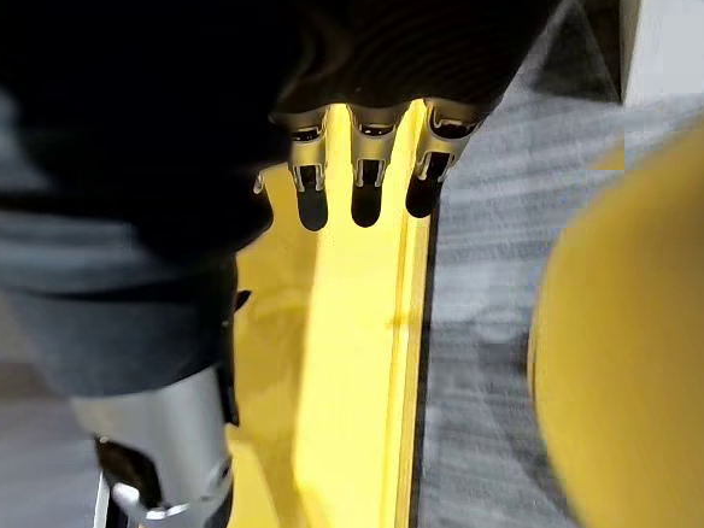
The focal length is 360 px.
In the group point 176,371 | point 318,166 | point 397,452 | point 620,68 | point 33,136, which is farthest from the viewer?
point 620,68

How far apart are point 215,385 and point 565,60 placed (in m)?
0.69

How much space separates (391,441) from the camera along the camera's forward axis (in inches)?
15.95

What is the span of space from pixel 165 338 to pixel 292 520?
1.635ft

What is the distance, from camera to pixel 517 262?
55.0 cm

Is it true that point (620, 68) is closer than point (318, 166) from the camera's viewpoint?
No

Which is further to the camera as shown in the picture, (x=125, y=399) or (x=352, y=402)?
(x=352, y=402)

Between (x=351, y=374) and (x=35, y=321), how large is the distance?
1.344 ft

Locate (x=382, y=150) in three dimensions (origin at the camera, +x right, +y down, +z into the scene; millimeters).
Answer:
(11, -41, 133)

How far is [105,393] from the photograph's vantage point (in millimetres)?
59

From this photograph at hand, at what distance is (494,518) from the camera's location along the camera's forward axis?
0.50m

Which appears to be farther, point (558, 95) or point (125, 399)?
point (558, 95)

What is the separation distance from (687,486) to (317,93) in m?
0.19

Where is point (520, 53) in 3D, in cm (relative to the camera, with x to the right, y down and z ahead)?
(3.2, -4.0, 7.1)

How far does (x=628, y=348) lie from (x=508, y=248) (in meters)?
0.43

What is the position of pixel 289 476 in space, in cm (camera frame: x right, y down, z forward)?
(-8.1, 27.6, 45.6)

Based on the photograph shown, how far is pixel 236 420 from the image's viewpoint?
0.09 m

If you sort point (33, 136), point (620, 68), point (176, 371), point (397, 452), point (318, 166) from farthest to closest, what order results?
point (620, 68) → point (397, 452) → point (318, 166) → point (176, 371) → point (33, 136)

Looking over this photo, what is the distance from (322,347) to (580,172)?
0.43 meters

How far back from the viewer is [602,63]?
54.0cm

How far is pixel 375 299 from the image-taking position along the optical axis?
1.442 feet

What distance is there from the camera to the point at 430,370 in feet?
1.93

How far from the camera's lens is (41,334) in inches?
2.07
